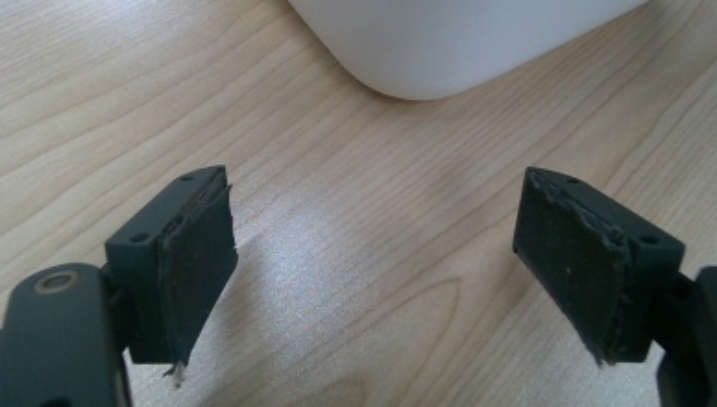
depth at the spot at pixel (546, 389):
11 cm
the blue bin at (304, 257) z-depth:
not visible
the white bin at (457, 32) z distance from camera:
11 cm
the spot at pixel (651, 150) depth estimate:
15 cm
